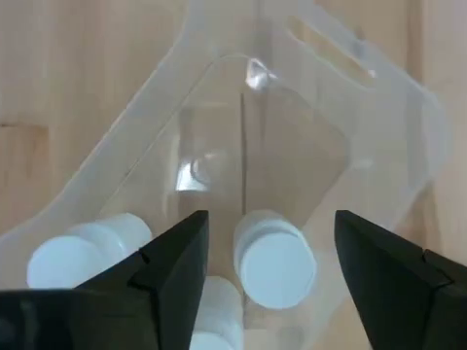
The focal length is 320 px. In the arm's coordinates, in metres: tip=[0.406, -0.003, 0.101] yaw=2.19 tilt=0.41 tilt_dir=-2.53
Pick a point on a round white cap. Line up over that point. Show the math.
Round white cap: pixel (66, 262)
Spot straight below the gripper: (269, 216)
Offset right in the image ≈ -0.092 m
Offset up in the image ≈ -0.019 m
Image right, in the arm's axes = (cos(yaw), sin(yaw)) = (cos(2.19), sin(2.19)) = (-0.580, 0.814)
Image up, in the arm's axes = (-sin(yaw), cos(yaw)) = (-0.814, -0.580)
Move = offset right × image right + offset up × image up = -0.092 × (-0.580, 0.814) + (-0.019) × (-0.814, -0.580) = (0.069, -0.064) m
New position = tip + move = (0.406, -0.003) + (0.069, -0.064) = (0.475, -0.067) m
Length of the move = √(0.069² + (-0.064)²) = 0.094 m
Lined up before the move (within 0.02 m)? 0.094 ≥ 0.02, so no
